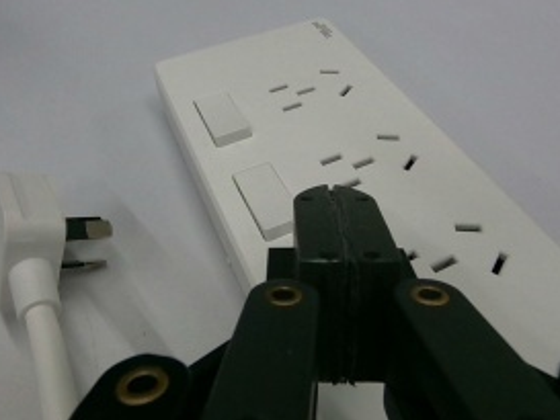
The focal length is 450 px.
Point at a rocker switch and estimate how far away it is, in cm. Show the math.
Position in the image: (265, 199)
Edge pixels: (248, 210), (286, 190)
Size in pixels = sqrt((286 - 248)^2 + (210 - 190)^2) = 43 px
Actual size: about 1.4 cm
Distance from the camera = focal length * actual size / size in pixels = 450 * 1.4 / 43 = 14.7 cm
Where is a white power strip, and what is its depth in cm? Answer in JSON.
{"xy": [372, 142], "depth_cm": 15.7}
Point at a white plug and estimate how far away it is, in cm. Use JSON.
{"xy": [23, 220], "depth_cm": 12.4}
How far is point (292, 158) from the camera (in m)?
0.153
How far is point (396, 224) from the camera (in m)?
0.134
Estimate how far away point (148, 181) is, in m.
0.181
